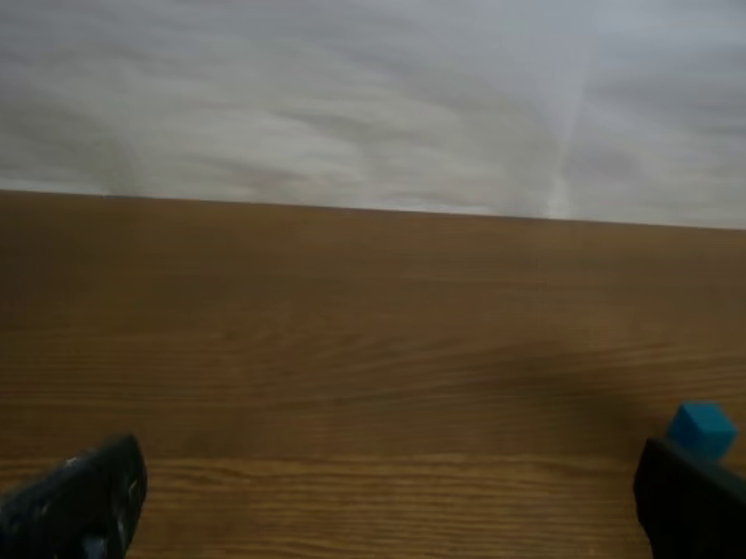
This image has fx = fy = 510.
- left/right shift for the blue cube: 19.1 centimetres right
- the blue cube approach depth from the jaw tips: 18.7 centimetres
